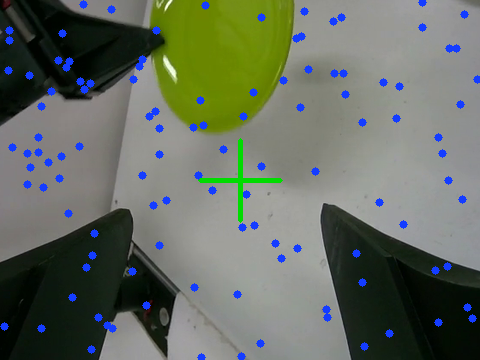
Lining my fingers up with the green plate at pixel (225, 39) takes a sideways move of 0.4 cm left.
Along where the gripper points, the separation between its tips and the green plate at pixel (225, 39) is 14.9 cm.
